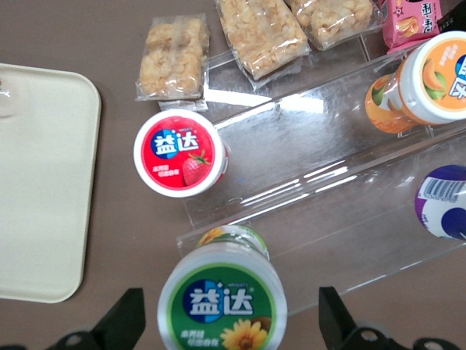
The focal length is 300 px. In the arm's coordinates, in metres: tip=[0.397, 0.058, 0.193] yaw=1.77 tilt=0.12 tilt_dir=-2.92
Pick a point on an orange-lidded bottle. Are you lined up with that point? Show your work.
Orange-lidded bottle: pixel (441, 76)
Going straight down, the gripper lands at: (234, 290)
Error right in the image: about 0.129 m
Error up in the image: about 0.120 m
Image right, in the arm's axes = (cos(yaw), sin(yaw)) = (cos(1.77), sin(1.77)) = (-0.198, 0.980)
Image up, in the arm's axes = (-sin(yaw), cos(yaw)) = (-0.980, -0.198)
Move = error right * image right + error up * image up = 0.129 * (-0.198, 0.980) + 0.120 * (-0.980, -0.198) = (-0.143, 0.103) m
Goal = tip + move = (0.397, 0.058) + (-0.143, 0.103) = (0.254, 0.161) m
Distance to move = sqrt((-0.143)^2 + 0.103^2) = 0.176 m
Lined up (within 0.02 m)? 0.176 >= 0.02, so no
